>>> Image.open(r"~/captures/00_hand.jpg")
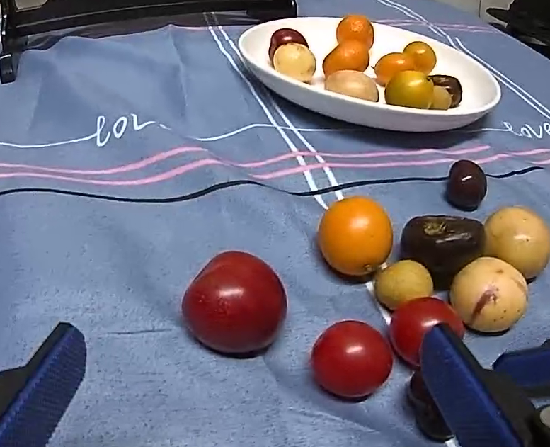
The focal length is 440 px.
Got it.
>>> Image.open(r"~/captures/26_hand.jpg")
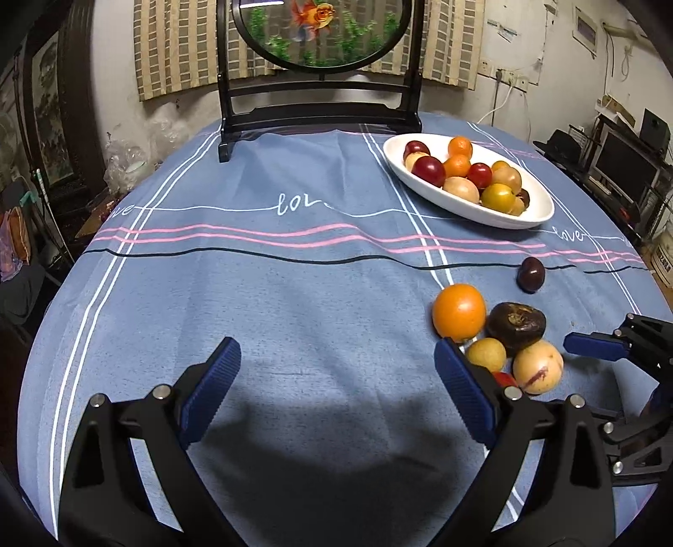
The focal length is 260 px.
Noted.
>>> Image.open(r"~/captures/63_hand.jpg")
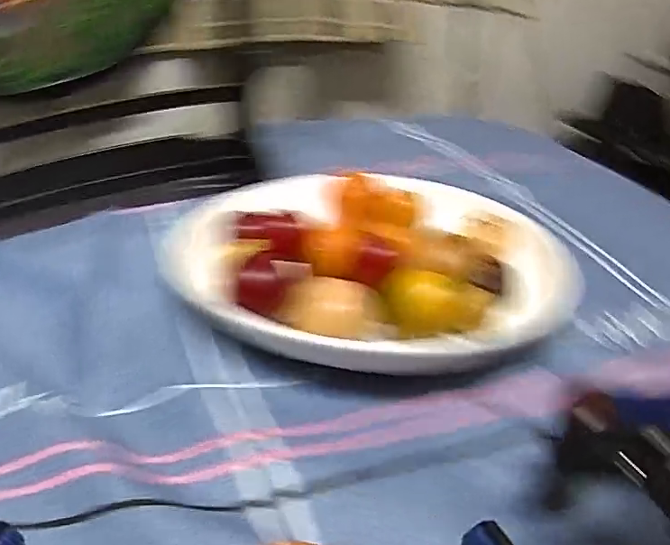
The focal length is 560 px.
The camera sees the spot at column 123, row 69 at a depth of 42.8 centimetres.
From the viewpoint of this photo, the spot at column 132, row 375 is 26.8 centimetres away.
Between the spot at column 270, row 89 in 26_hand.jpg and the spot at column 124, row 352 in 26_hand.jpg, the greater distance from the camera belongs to the spot at column 270, row 89 in 26_hand.jpg.
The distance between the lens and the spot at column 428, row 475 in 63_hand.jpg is 22.3 centimetres.
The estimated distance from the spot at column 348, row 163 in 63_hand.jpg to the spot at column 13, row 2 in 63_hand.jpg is 35.2 centimetres.
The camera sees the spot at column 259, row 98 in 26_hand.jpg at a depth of 89.2 centimetres.
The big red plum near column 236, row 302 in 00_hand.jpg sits 16.0 centimetres from the camera.
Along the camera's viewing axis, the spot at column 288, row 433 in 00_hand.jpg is 14.4 centimetres out.
